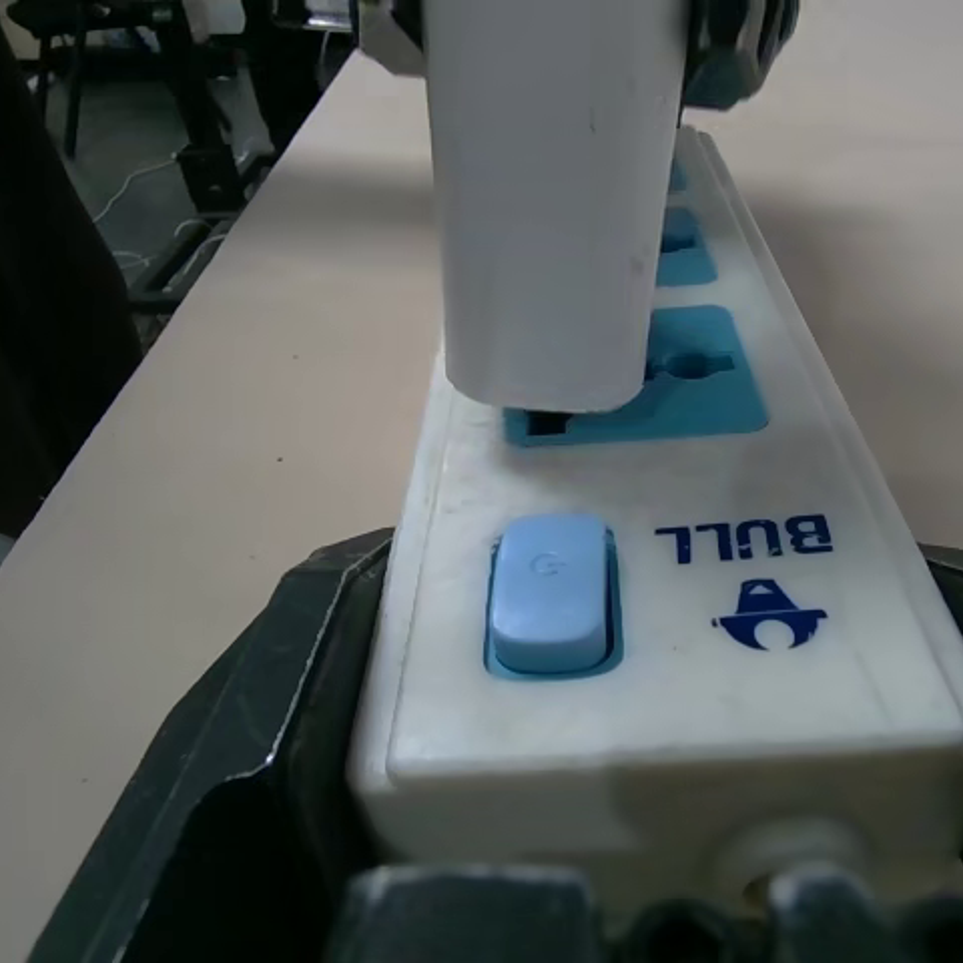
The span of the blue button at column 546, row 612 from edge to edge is one centimetre.
